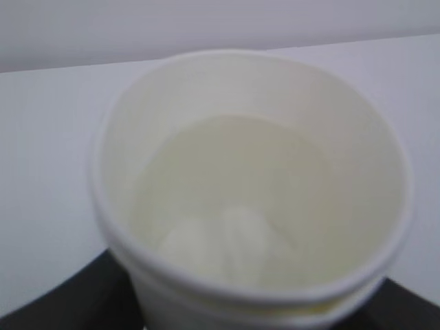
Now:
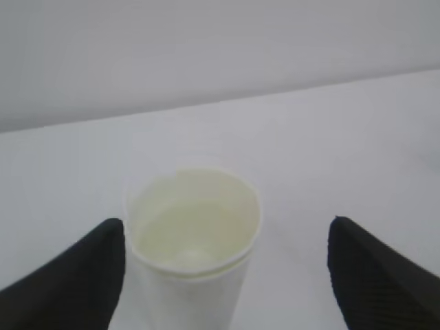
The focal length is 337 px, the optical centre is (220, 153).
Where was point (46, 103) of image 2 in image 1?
[32, 47]
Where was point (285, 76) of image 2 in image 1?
[315, 29]
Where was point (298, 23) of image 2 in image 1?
out of view
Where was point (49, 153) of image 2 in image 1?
[31, 104]
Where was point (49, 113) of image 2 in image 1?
[37, 60]
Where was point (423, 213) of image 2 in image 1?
out of view
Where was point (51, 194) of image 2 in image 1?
[30, 152]
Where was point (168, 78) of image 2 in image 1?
[177, 23]
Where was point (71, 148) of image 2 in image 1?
[59, 99]
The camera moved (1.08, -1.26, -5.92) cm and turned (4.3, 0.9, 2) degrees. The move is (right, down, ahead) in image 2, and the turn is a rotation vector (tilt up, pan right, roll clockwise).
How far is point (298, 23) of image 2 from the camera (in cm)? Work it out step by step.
In image 1: out of view, so can't triangulate
Depth by eye: about 43.3 cm
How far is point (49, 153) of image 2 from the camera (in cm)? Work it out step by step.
In image 1: (31, 104)
Lens distortion: small
Without the rotation = (31, 104) rotated by (-4.3, -0.9, -2) degrees = (24, 136)
Disparity in x = 24 - 49 = -25 px
Pixels from centre = 24 - 220 = -196 px
Depth = (focal length * move right - pixels from centre * move ahead) / disparity = (337 * 1.08 - (-196) * (-5.92)) / (-25) = (363.96 - 1160.32) / (-25) = -796.36 / (-25) = 31.9 cm
